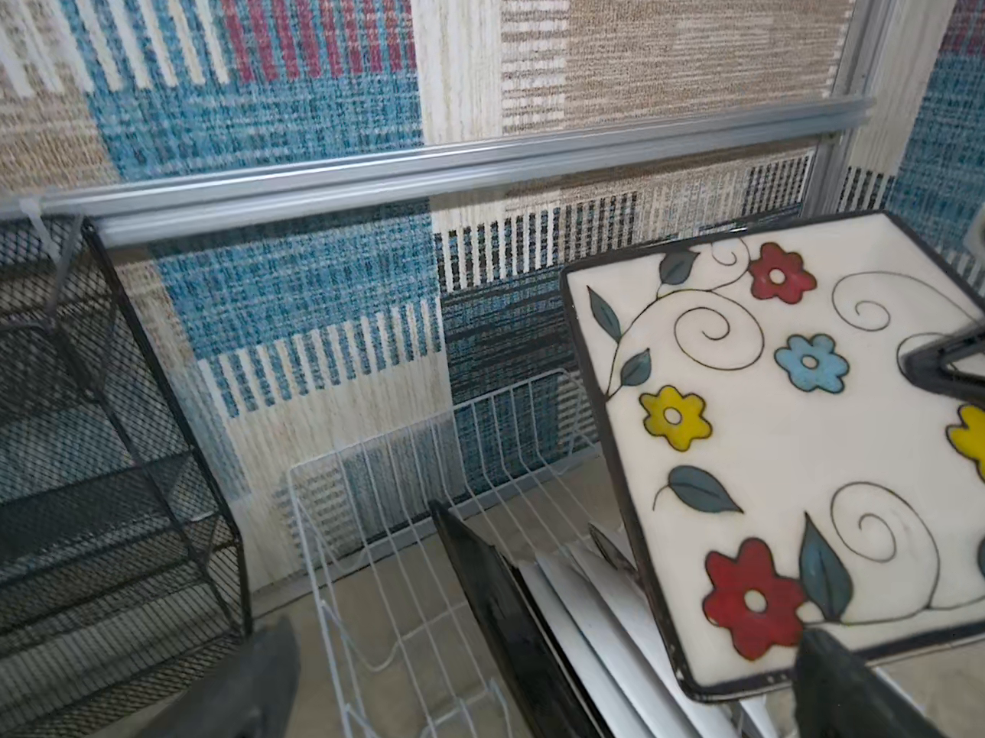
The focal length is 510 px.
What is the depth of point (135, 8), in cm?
31.0
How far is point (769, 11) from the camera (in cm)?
56.0
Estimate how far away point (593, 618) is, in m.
0.311
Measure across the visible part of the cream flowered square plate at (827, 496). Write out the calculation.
Physical size ≈ 21.9 cm
Edges: (832, 219), (940, 645)
Apparent size = sqrt((940 - 832)^2 + (645 - 219)^2) = 439 px
